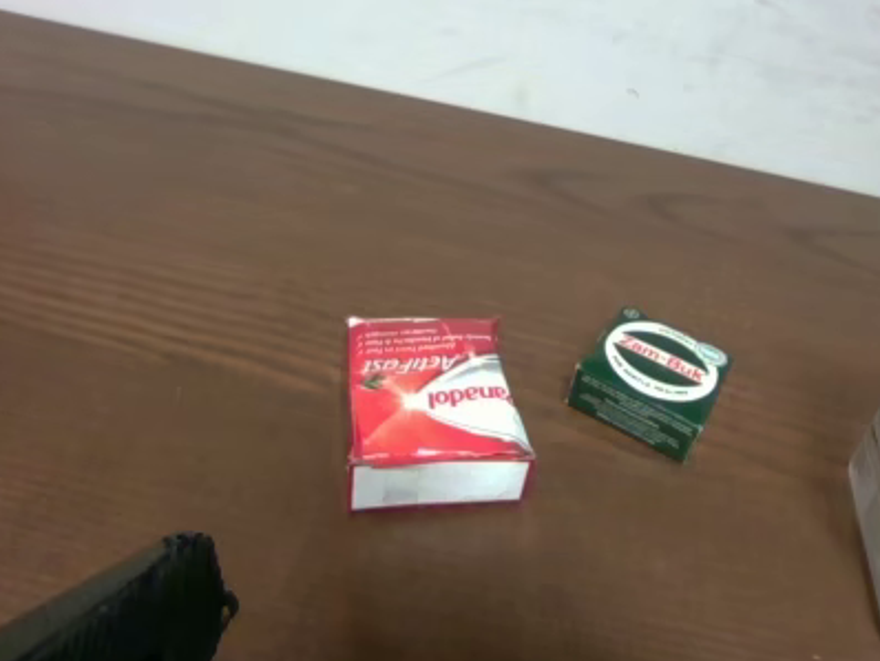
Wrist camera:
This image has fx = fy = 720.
Q: Looking at the red packet at (441, 452), how wide is it? Write numbers in words.
A: six centimetres
Q: Find the distance between the red packet at (441, 452) and the camera. Write numbers in words.
A: twenty-seven centimetres
